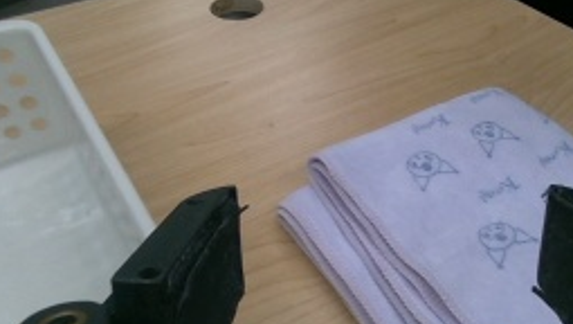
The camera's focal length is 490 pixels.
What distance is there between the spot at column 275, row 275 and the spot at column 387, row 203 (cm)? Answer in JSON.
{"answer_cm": 7.1}
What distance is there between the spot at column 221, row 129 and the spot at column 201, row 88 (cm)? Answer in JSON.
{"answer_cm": 5.1}
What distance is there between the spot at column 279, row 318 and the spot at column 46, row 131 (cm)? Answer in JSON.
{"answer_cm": 19.1}
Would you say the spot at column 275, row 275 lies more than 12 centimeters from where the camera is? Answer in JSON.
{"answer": true}
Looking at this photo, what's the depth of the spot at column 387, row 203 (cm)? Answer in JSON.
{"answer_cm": 25.5}
